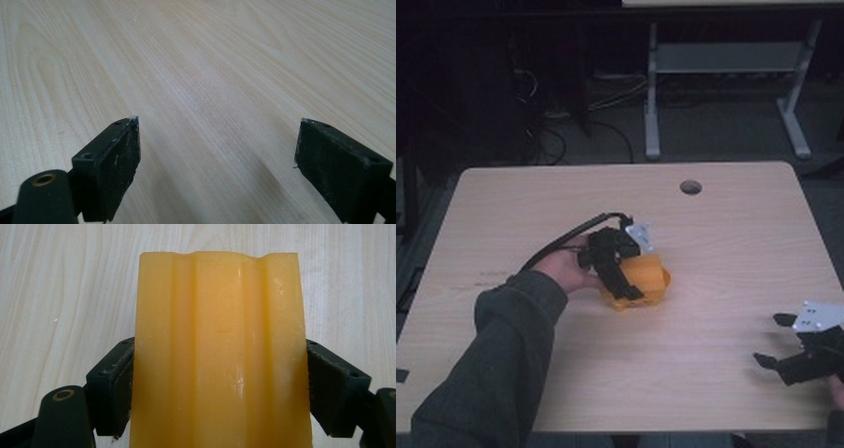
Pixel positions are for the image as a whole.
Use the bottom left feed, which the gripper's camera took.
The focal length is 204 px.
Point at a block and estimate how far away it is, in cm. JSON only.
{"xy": [220, 350], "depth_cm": 7.5}
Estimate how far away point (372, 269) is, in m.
0.173
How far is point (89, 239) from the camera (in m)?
0.188
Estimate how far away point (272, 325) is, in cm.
7.7
